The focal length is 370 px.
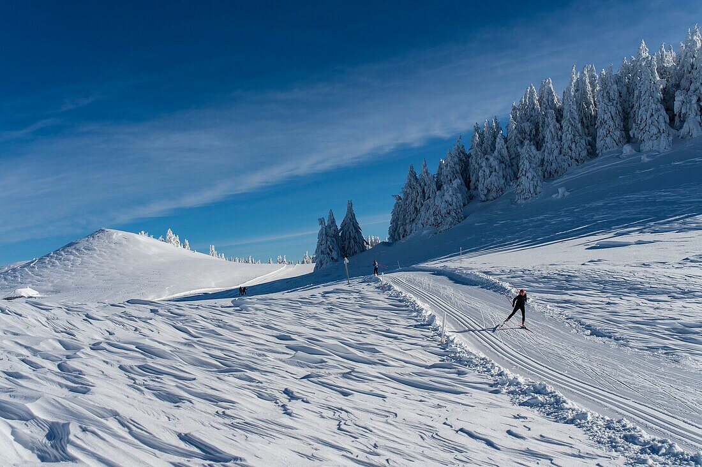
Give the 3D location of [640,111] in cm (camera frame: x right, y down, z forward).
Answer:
(4180, -1765, 5272)

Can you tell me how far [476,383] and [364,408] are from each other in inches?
133

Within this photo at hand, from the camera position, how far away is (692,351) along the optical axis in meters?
10.3

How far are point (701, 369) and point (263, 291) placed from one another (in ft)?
133

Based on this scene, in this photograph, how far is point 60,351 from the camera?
818 centimetres

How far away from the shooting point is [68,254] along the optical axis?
7681cm

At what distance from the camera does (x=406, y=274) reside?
2988 centimetres

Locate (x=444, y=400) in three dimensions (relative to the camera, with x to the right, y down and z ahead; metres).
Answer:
(2.06, 3.69, 8.03)

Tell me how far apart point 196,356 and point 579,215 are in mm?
45212

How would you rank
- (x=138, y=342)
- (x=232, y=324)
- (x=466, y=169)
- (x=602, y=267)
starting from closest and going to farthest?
(x=138, y=342), (x=232, y=324), (x=602, y=267), (x=466, y=169)

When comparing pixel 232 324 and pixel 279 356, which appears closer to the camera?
pixel 279 356

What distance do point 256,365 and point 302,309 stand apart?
761 cm

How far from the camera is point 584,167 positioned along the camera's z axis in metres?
57.5

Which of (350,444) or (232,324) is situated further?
(232,324)

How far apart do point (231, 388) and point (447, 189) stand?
60.9 m

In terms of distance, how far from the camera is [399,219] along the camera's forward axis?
7862 cm

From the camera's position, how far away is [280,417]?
6492mm

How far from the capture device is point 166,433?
5.37m

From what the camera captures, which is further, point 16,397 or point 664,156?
point 664,156

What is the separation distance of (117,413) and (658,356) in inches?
514

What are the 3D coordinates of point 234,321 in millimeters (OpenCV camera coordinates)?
(-4260, 3210, 13352)

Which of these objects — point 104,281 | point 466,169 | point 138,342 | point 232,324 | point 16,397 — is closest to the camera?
point 16,397

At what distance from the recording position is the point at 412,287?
22875 millimetres
